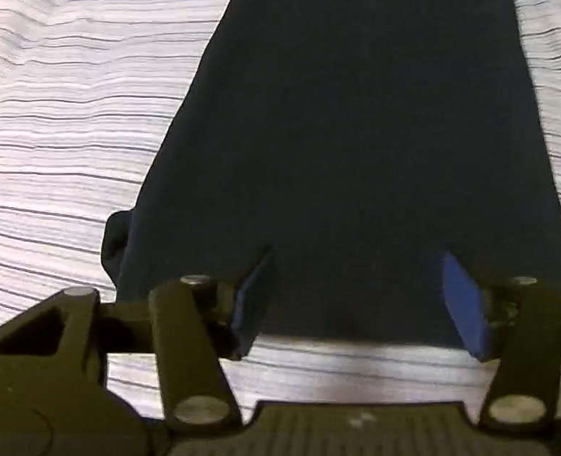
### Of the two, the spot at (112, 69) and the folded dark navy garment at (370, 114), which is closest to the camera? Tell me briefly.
The folded dark navy garment at (370, 114) is the nearer one.

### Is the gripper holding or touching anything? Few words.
Not holding anything, jaws open

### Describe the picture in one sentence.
An open two-jaw gripper is over a dark piece of fabric lying on a white, striped, slightly wrinkled cloth.

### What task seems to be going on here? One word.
Folding

